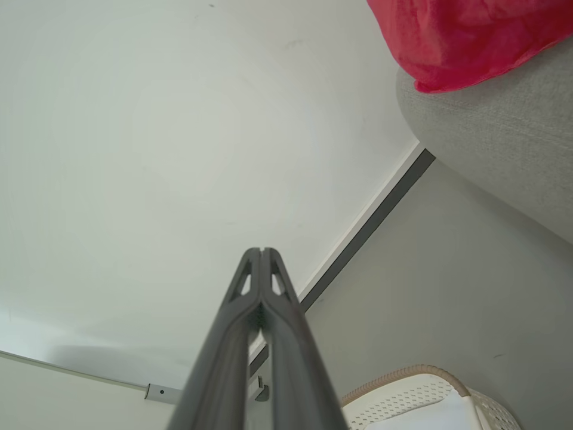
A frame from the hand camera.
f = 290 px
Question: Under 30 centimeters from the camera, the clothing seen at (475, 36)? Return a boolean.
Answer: True

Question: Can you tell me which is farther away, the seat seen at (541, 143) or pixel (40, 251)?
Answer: Pixel (40, 251).

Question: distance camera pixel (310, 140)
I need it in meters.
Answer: 0.68 meters.

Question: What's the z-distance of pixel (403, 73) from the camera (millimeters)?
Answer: 385 millimeters.

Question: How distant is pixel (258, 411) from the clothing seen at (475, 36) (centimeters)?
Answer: 106 centimeters.

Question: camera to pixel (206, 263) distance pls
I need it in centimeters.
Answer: 80 centimeters.

